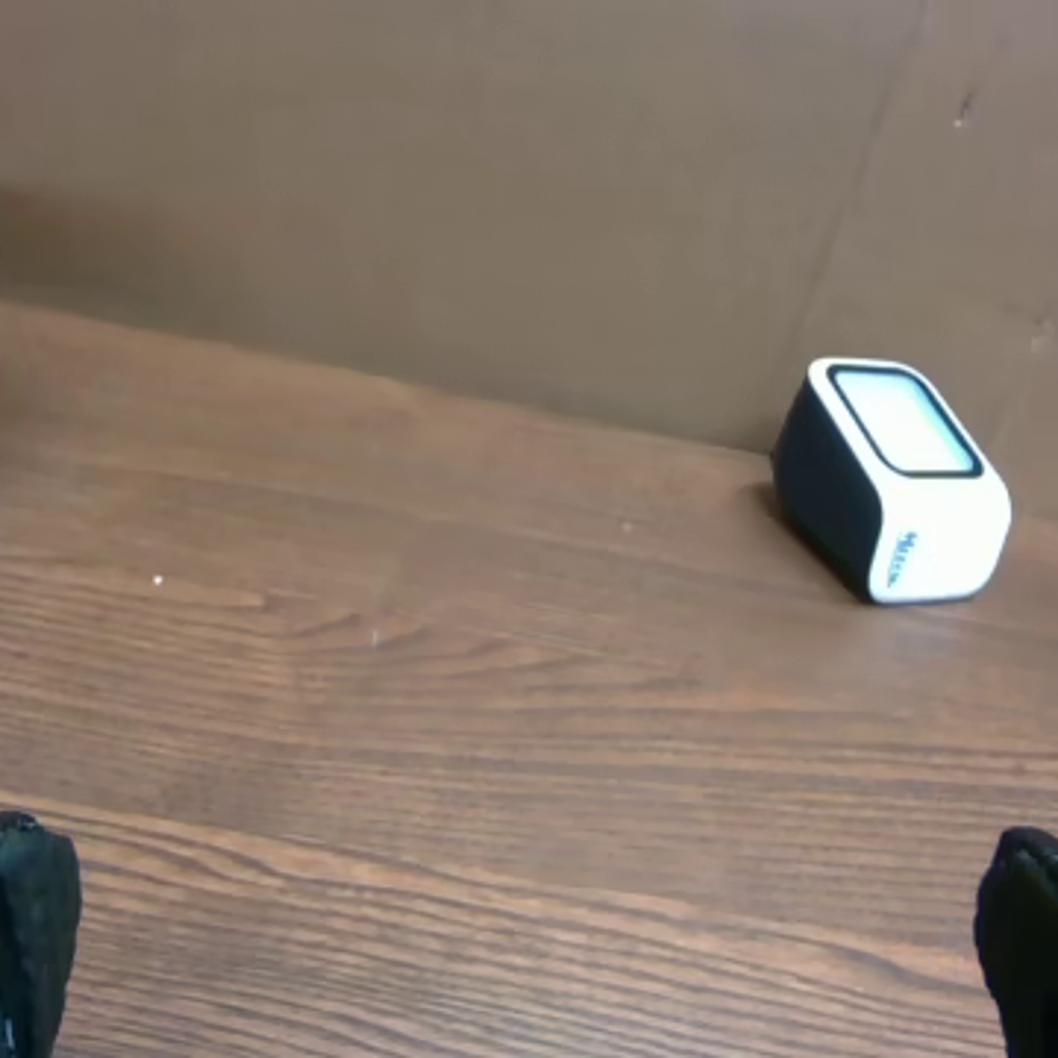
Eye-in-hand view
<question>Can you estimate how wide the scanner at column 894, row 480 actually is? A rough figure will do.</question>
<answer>6 in</answer>
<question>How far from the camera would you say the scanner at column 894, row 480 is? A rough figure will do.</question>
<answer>19 in</answer>
